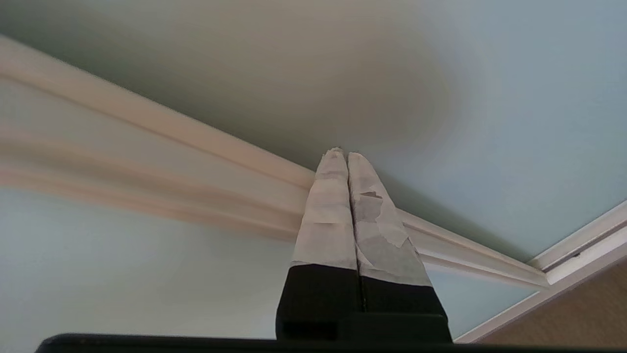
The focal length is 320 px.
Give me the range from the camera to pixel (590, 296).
55 centimetres
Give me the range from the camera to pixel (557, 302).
57 centimetres
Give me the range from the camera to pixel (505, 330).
60 centimetres
